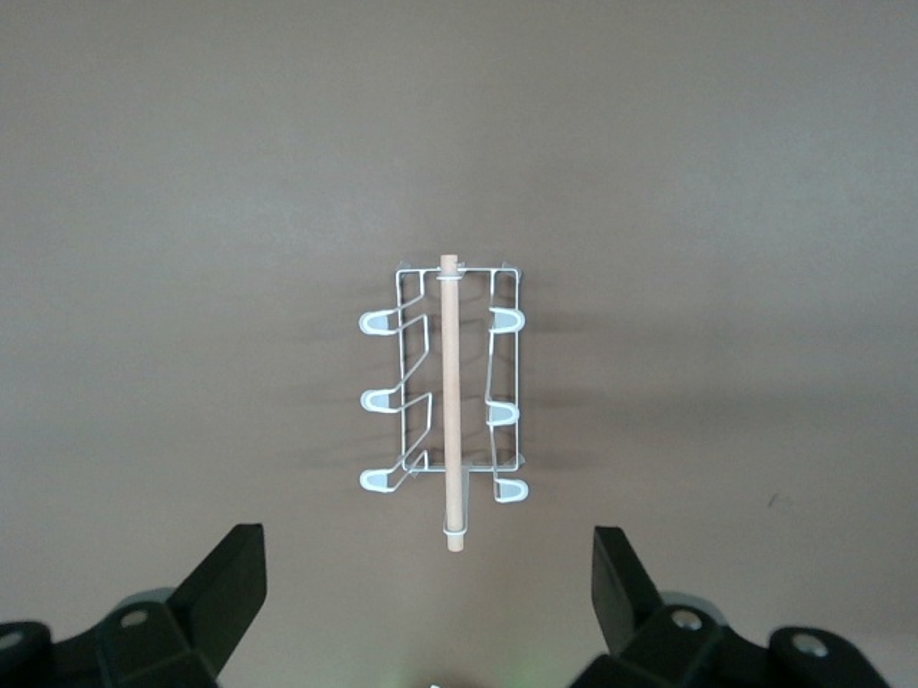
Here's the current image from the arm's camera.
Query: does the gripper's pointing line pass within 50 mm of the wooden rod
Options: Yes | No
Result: No
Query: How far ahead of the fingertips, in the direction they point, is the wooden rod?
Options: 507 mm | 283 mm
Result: 283 mm
